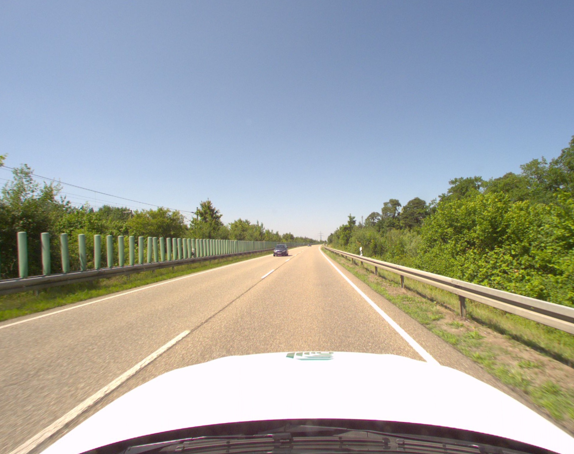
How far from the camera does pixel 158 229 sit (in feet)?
78.7

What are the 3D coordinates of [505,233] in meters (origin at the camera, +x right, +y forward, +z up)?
(7.57, 9.61, -0.23)

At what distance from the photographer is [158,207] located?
24822 millimetres

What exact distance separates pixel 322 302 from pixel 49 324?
584 centimetres

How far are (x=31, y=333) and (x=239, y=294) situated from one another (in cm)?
465

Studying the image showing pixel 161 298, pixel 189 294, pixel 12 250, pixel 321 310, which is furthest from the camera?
pixel 12 250

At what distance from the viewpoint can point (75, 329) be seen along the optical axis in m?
5.56

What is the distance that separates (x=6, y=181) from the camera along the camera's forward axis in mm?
12038

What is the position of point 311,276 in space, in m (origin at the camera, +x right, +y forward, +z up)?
(1.20, 13.50, -2.29)

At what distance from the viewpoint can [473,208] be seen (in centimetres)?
1118

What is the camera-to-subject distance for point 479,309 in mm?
7260

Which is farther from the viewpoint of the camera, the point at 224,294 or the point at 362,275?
the point at 362,275

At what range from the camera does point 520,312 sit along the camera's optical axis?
3.94 m

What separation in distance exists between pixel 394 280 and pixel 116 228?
20383 mm

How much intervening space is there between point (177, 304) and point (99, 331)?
2.32m

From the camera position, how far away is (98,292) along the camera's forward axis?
368 inches

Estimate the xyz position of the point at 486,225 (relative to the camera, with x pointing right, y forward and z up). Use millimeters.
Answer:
(6889, 9607, 40)

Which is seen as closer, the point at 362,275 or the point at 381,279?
the point at 381,279

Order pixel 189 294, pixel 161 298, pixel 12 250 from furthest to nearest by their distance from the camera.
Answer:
1. pixel 12 250
2. pixel 189 294
3. pixel 161 298

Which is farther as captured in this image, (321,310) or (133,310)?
(133,310)

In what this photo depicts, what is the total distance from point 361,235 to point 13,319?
33.8m

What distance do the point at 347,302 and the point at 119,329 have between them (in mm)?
4943

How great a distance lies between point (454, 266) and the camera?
452 inches
